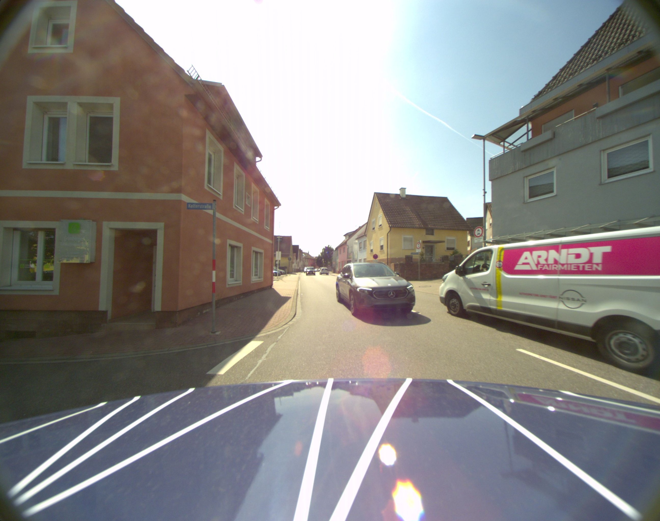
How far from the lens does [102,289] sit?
17.9ft

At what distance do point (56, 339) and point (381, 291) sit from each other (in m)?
7.74

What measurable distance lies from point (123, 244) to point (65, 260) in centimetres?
119

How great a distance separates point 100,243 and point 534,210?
51.1ft

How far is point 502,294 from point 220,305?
811cm

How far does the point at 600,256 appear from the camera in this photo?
11.2ft

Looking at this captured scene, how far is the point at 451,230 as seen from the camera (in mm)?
24183

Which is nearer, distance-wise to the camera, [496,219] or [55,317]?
[55,317]

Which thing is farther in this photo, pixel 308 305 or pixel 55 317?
pixel 308 305

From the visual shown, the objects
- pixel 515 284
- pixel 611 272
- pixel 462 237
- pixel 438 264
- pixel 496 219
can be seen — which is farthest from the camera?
pixel 462 237

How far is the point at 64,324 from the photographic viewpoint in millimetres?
4863

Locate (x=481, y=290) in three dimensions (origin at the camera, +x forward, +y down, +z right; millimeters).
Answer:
(5533, 666, 3595)

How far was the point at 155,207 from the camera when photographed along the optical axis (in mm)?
4934

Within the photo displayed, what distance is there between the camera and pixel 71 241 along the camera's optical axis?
490cm

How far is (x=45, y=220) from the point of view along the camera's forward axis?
4.89 m

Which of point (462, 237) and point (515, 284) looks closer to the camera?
point (515, 284)

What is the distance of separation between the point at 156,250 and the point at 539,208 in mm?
14243

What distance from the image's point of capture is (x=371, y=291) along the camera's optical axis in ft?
23.3

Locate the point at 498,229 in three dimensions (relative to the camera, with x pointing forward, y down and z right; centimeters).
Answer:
(1202, -173, 870)

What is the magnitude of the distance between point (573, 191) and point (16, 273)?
17.3m

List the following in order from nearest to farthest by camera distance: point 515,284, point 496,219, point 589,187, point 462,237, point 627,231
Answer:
point 515,284, point 627,231, point 589,187, point 496,219, point 462,237

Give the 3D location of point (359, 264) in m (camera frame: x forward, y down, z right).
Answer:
(36.99, 0.16, 4.46)

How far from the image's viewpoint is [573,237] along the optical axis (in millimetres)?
9151
